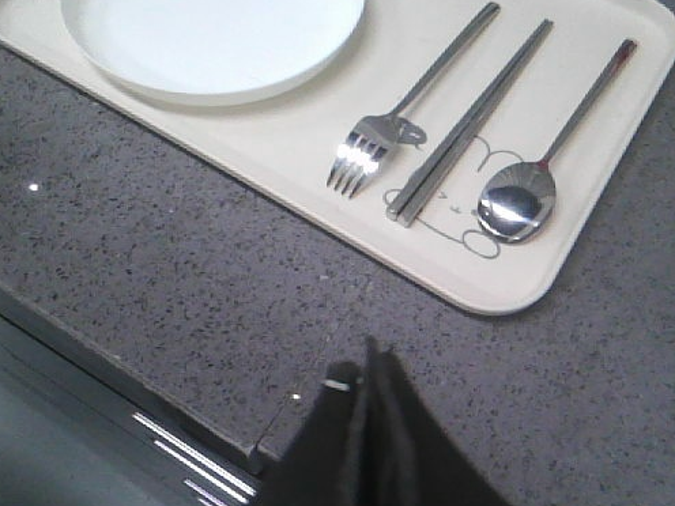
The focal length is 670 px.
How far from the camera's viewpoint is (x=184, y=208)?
0.352m

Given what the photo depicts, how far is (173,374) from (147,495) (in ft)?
2.645

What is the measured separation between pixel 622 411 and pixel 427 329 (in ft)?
0.306

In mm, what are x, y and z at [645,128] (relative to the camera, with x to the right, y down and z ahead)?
(181, -73, 388)

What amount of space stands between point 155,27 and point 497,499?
0.399m

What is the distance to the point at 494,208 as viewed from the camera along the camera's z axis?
1.150 feet

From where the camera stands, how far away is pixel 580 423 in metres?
0.299

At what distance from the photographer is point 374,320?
323 mm

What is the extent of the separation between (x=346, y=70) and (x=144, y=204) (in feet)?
0.474

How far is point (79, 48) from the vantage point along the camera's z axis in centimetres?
37.9

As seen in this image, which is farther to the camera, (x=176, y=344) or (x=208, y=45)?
(x=208, y=45)

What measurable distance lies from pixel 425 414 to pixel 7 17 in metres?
0.425

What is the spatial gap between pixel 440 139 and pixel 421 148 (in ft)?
0.044

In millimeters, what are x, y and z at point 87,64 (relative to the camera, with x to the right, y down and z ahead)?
(-148, -112, 399)

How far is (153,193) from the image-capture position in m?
0.356

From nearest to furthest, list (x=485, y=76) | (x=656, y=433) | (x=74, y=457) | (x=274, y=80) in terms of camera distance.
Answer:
(x=656, y=433), (x=274, y=80), (x=485, y=76), (x=74, y=457)

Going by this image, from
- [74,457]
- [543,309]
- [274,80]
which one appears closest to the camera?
[543,309]

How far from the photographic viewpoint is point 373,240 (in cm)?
34.3

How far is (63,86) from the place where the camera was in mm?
393

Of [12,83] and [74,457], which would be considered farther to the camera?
[74,457]

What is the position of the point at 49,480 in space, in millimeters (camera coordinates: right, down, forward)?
(-426, 337, 1030)

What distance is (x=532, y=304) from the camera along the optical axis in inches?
12.96

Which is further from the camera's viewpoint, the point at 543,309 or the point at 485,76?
the point at 485,76
